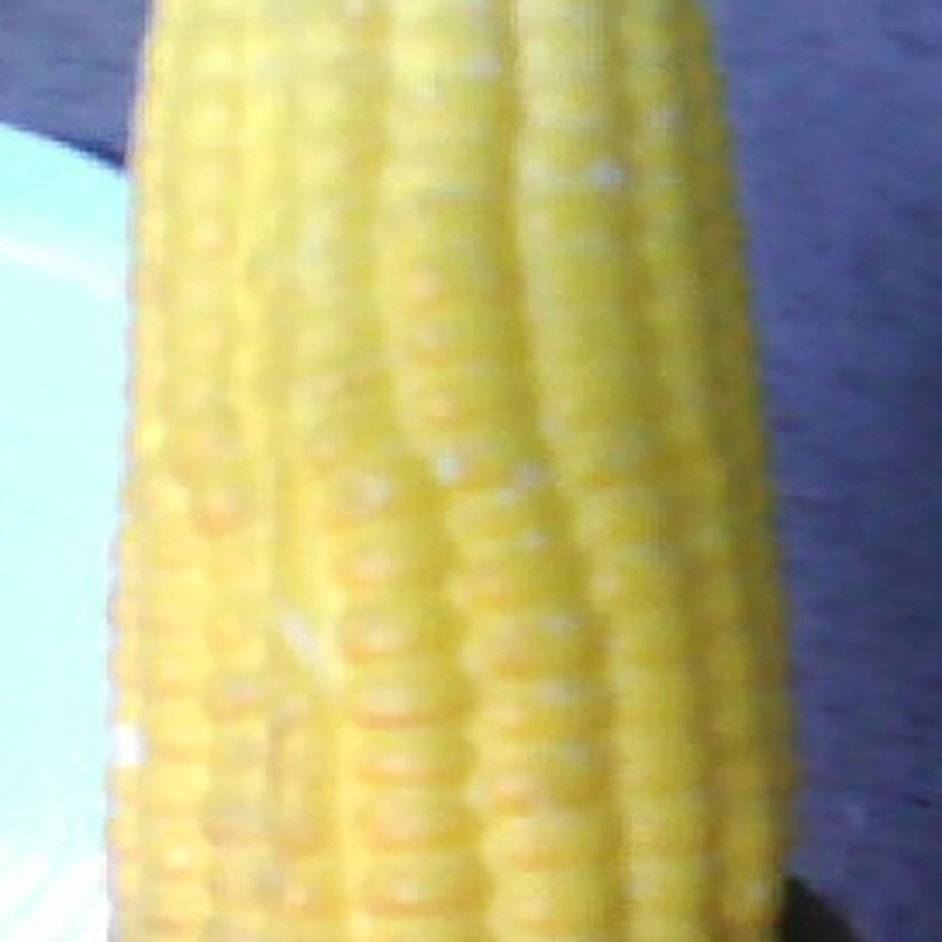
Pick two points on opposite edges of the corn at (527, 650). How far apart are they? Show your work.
True span ≈ 4.1 cm
Endpoints: (115, 657), (781, 646)
Apparent span = √((781 − 115)² + (657 − 646)²) = 666 px
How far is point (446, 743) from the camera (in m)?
0.092
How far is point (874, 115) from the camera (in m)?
0.238
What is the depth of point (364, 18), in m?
0.103
